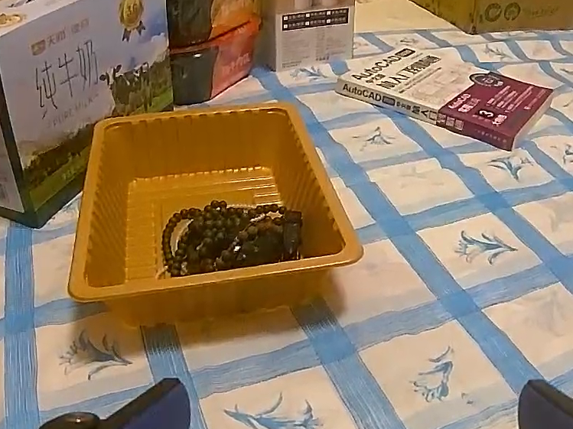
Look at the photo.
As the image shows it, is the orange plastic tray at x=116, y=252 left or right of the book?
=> left
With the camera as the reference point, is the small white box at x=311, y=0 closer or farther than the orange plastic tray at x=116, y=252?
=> farther
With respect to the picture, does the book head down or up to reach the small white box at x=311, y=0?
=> up
